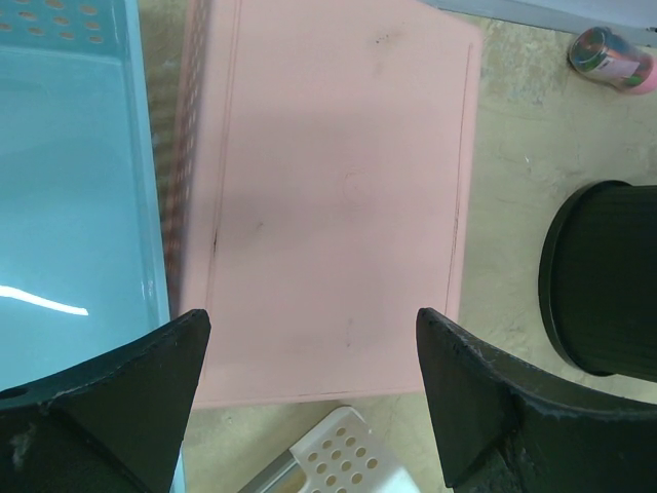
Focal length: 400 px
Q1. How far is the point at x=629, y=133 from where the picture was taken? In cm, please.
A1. 50.9 centimeters.

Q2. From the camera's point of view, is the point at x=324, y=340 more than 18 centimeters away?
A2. Yes.

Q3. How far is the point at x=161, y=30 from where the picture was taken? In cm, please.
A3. 27.3 centimeters.

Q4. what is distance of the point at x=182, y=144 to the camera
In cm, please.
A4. 25.7 centimeters.

